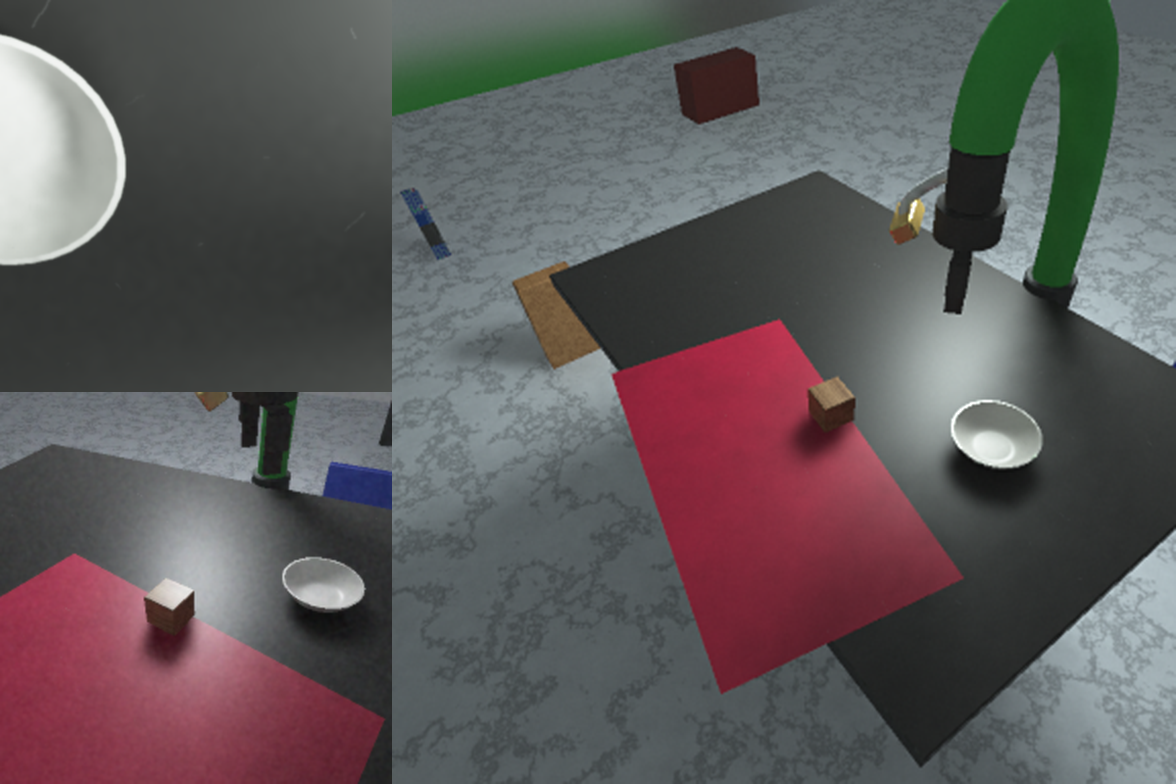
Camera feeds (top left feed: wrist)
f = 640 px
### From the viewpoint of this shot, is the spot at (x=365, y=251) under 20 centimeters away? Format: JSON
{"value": false}

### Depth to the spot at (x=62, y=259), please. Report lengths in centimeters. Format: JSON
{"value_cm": 35.8}

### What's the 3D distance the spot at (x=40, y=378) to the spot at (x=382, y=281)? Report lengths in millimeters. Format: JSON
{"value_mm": 219}

